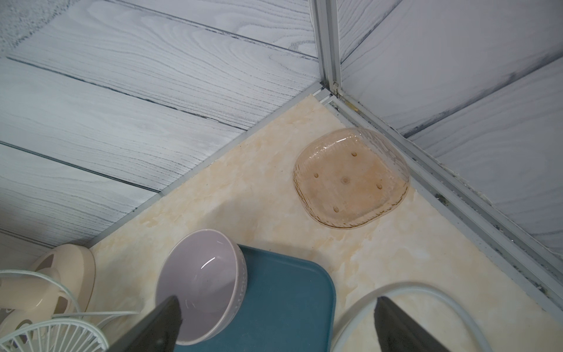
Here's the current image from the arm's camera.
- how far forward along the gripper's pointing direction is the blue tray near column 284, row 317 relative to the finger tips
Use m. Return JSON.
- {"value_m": 0.081}
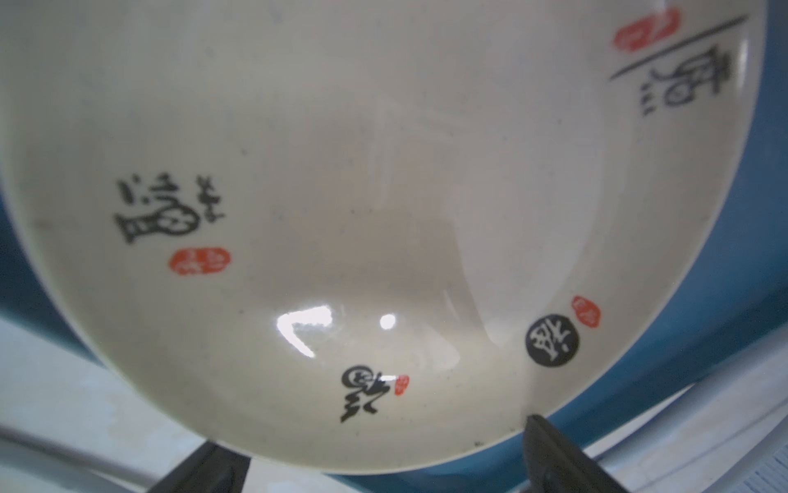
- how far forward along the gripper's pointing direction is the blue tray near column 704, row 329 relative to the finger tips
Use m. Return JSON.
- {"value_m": 0.032}
